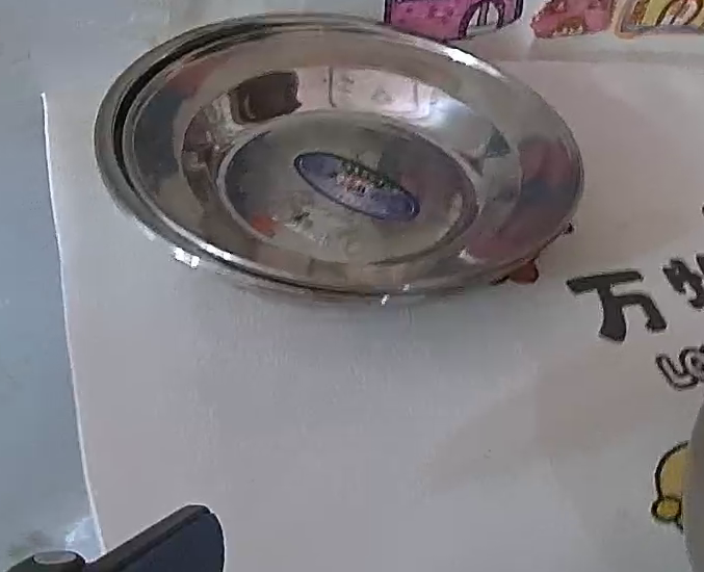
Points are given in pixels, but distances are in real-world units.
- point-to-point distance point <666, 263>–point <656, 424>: 3.3 inches
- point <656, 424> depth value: 9.1 inches
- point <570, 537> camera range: 7.8 inches
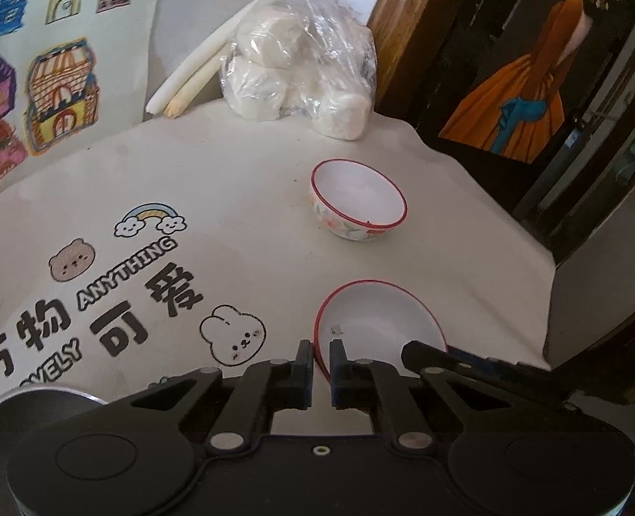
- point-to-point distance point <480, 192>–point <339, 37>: 12.1 inches
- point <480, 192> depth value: 17.5 inches
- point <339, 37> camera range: 11.5 inches
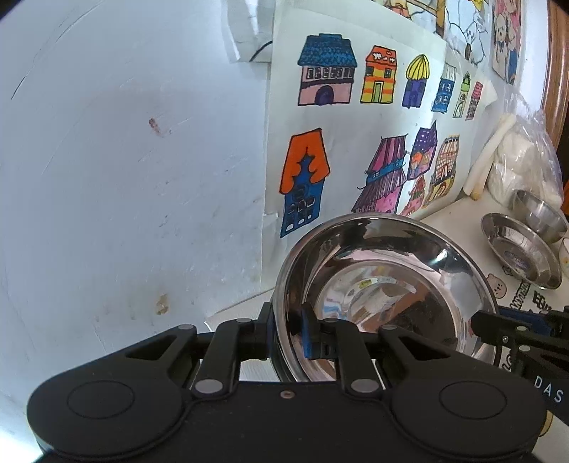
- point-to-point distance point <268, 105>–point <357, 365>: 5.3 inches
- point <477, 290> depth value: 6.1 inches
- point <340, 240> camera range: 7.3 inches
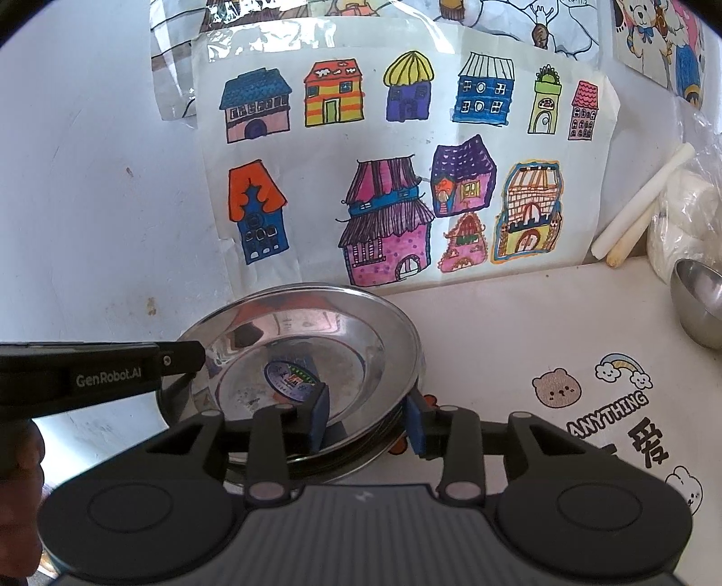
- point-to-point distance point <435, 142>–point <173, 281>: 9.4 inches
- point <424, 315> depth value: 10.8 inches
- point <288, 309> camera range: 8.4 inches
